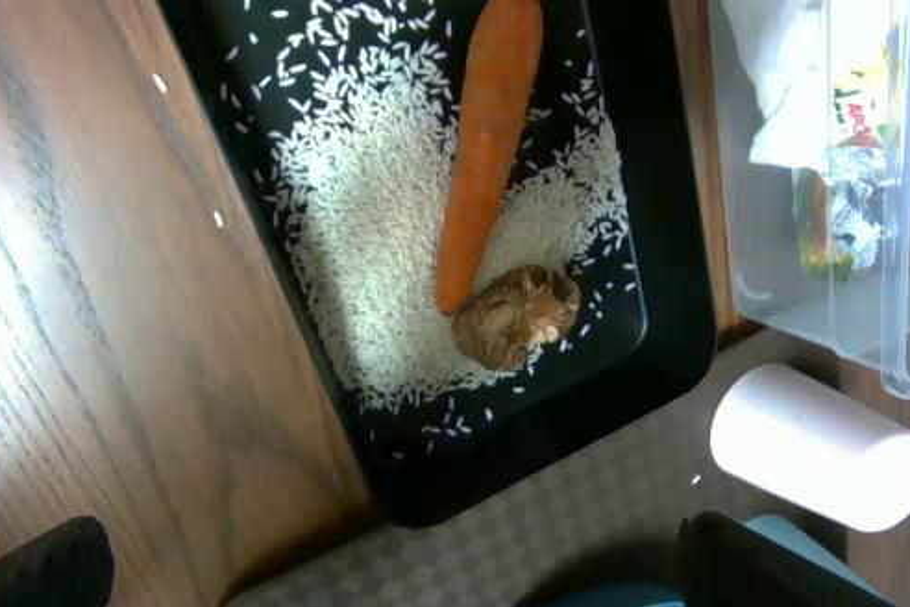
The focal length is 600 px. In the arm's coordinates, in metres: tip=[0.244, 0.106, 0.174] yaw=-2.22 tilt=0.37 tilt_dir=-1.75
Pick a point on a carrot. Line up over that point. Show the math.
Carrot: pixel (509, 30)
Where the gripper would land: (256, 296)
Error right in the image ≈ 0.100 m
Error up in the image ≈ 0.107 m
Image right, in the arm's axes = (cos(yaw), sin(yaw)) = (cos(-2.22), sin(-2.22)) = (-0.605, -0.797)
Image up, in the arm's axes = (-sin(yaw), cos(yaw)) = (0.797, -0.605)
Move = error right * image right + error up * image up = 0.100 * (-0.605, -0.797) + 0.107 * (0.797, -0.605) = (0.025, -0.144) m
Goal = tip + move = (0.244, 0.106) + (0.025, -0.144) = (0.269, -0.038) m
Length of the move = sqrt(0.025^2 + (-0.144)^2) = 0.146 m
Lined up already (within 0.02 m)? 0.146 >= 0.02, so no
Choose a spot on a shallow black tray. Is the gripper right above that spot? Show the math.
Shallow black tray: pixel (603, 382)
Where the gripper would land: (256, 296)
Error right in the image ≈ 0.181 m
Error up in the image ≈ -0.058 m
Image right, in the arm's axes = (cos(yaw), sin(yaw)) = (cos(-2.22), sin(-2.22)) = (-0.605, -0.797)
Image up, in the arm's axes = (-sin(yaw), cos(yaw)) = (0.797, -0.605)
Move = error right * image right + error up * image up = 0.181 * (-0.605, -0.797) + (-0.058) * (0.797, -0.605) = (-0.156, -0.109) m
Goal = tip + move = (0.244, 0.106) + (-0.156, -0.109) = (0.088, -0.003) m
Length of the move = sqrt((-0.156)^2 + (-0.109)^2) = 0.190 m
Lined up (within 0.02 m)? 0.190 >= 0.02, so no
